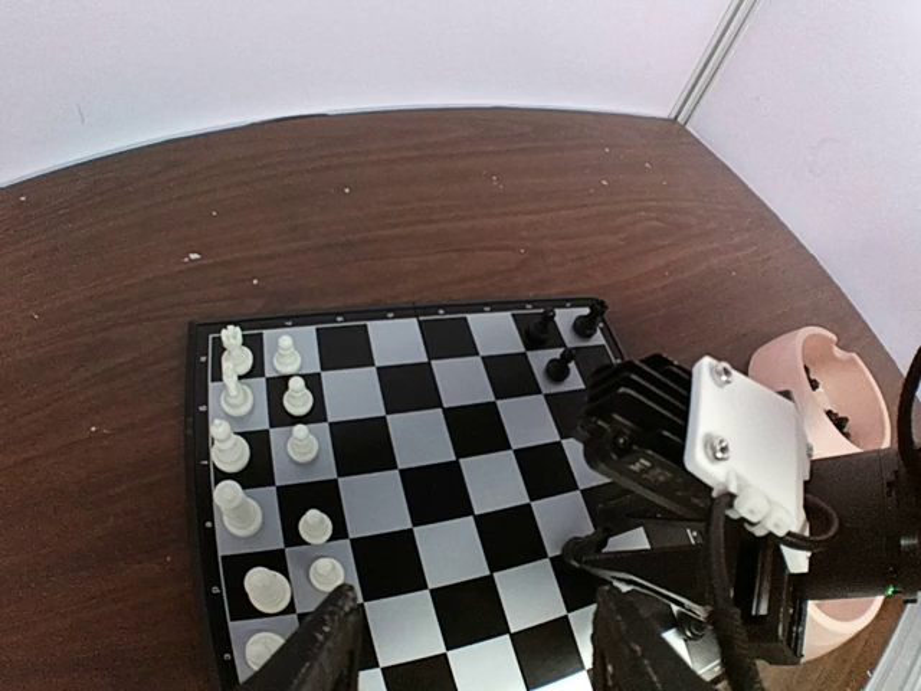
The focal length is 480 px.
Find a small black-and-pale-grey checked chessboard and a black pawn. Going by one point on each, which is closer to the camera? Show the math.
Small black-and-pale-grey checked chessboard: at (452, 481), depth ≈ 24.6 cm
Black pawn: at (586, 323), depth ≈ 32.6 cm
Depths: 24.6 < 32.6
Closer to the camera: small black-and-pale-grey checked chessboard
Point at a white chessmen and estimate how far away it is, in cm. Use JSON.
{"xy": [241, 511], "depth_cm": 19.3}
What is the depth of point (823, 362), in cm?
38.7
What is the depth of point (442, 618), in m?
0.20
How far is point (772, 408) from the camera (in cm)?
13.0
